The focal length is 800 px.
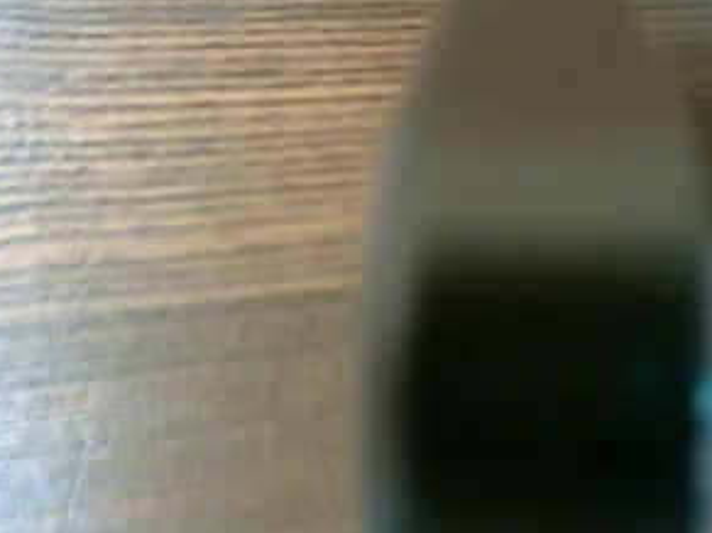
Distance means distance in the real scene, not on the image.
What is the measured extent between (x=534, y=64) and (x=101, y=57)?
0.077 m

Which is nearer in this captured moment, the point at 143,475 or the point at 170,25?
the point at 170,25

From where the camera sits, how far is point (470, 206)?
0.527 ft

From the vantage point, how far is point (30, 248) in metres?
0.157

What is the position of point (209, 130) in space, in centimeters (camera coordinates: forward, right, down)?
(15.1, -2.5, -2.4)

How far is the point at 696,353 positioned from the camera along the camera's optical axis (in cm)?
18.0

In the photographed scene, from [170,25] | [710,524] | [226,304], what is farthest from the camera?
[710,524]

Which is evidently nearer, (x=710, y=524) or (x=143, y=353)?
(x=143, y=353)

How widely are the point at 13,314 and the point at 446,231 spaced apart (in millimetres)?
82

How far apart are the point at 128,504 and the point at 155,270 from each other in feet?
0.179

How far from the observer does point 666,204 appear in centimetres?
16.4

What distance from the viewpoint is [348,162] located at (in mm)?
155

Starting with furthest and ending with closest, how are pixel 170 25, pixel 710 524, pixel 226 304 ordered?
pixel 710 524 → pixel 226 304 → pixel 170 25

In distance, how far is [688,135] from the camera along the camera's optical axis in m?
0.158

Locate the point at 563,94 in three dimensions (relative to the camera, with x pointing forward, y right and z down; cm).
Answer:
(15.2, 4.1, -3.4)

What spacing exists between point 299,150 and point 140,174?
0.028 metres

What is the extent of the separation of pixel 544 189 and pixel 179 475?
0.098m

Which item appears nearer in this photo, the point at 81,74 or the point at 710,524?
the point at 81,74

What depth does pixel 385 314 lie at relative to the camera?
6.63 inches

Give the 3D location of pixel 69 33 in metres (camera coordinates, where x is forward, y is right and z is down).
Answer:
(0.143, -0.046, -0.039)

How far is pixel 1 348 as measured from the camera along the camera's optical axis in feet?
0.539

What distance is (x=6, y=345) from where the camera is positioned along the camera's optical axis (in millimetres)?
164

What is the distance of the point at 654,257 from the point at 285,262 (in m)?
0.080
